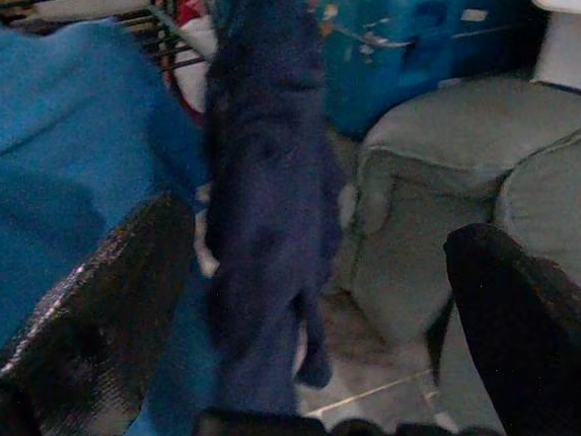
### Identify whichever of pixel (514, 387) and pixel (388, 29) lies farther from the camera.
pixel (388, 29)

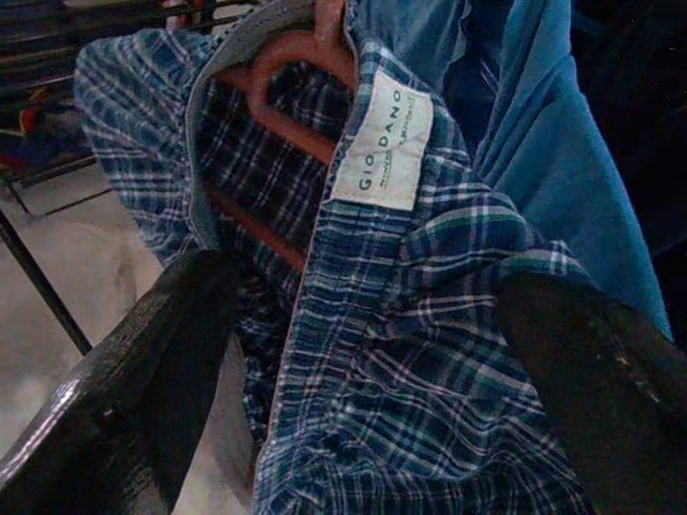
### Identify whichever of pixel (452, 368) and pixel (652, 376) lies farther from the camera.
pixel (452, 368)

